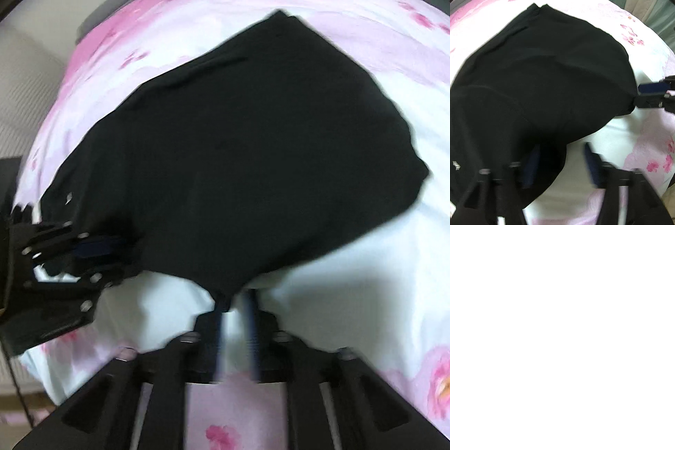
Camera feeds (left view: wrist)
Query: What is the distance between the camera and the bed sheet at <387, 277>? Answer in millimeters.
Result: 106 mm
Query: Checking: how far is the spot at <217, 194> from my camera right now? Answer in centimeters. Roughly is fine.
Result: 14 cm
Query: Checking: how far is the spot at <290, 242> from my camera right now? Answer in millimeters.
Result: 121 mm
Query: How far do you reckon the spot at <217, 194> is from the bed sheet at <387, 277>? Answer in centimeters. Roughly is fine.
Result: 13 cm
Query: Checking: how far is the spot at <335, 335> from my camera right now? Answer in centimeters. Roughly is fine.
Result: 11 cm
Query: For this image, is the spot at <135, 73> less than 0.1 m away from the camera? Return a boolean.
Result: false
